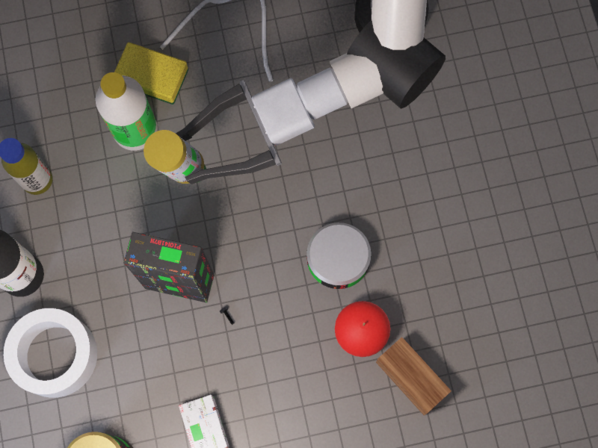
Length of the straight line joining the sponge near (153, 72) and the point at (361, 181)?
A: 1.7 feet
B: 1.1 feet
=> B
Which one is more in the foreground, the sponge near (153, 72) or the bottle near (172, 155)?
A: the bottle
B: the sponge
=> A
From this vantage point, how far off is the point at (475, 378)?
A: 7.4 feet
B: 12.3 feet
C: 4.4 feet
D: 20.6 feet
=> C
